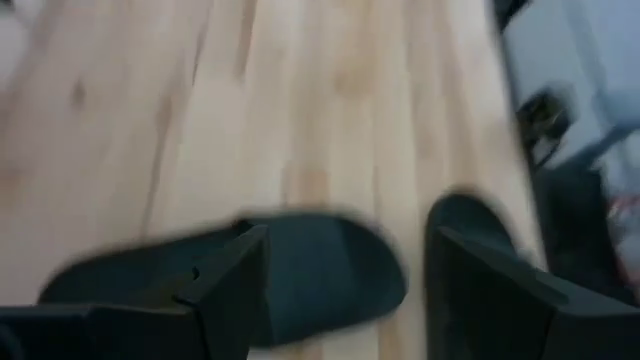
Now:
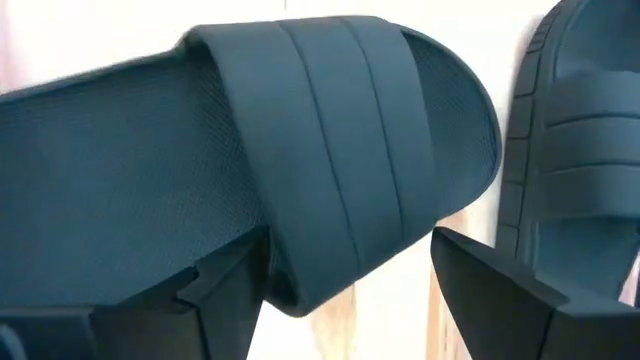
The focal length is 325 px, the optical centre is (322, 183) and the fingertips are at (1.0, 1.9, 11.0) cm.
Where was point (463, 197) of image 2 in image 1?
[382, 309]
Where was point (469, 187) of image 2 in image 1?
[387, 304]
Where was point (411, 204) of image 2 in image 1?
[336, 301]
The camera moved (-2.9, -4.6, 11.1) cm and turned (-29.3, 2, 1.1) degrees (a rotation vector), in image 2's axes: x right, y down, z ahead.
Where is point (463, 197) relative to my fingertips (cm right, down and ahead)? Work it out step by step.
Same point in image 1: (382, 309)
Lens distortion: small
Without the rotation = (382, 309) rotated by (29.3, -2, -1.1) degrees = (368, 135)
Disparity in x = 368 − 463 = -95 px
Pixels from centre = 368 − 322 = 46 px
Depth = (focal length × move right − pixels from centre × move ahead) ÷ disparity = (325 × (-2.9) − 46 × 11.1) ÷ (-95) = (-942.5 − 510.6) ÷ (-95) = -1453.1 ÷ (-95) = 15.3 cm
Right of the camera = (x − centre x) × depth ÷ focal length = (463 − 322) × 15.3 ÷ 325 = 6.6 cm
Down from the camera = (y − centre y) × depth ÷ focal length = (197 − 183) × 15.3 ÷ 325 = 0.7 cm
Offset = (right, down, depth) − fingertips = (6.6, 0.7, 15.3) − (1.0, 1.9, 11.0) = (5.6, -1.2, 4.3) cm
Between the fingers? no
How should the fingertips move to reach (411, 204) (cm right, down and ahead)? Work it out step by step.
Same point in image 1: (336, 301)
Lens distortion: small
Without the rotation = (336, 301) rotated by (29.3, -2, -1.1) degrees = (325, 129)
Disparity in x = 325 − 411 = -86 px
Pixels from centre = 325 − 322 = 3 px
Depth = (focal length × move right − pixels from centre × move ahead) ÷ disparity = (325 × (-2.9) − 3 × 11.1) ÷ (-86) = (-942.5 − 33.3) ÷ (-86) = -975.8 ÷ (-86) = 11.3 cm
Right of the camera = (x − centre x) × depth ÷ focal length = (411 − 322) × 11.3 ÷ 325 = 3.1 cm
Down from the camera = (y − centre y) × depth ÷ focal length = (204 − 183) × 11.3 ÷ 325 = 0.7 cm
Offset = (right, down, depth) − fingertips = (3.1, 0.7, 11.3) − (1.0, 1.9, 11.0) = (2.1, -1.2, 0.3) cm
Between the fingers? maybe
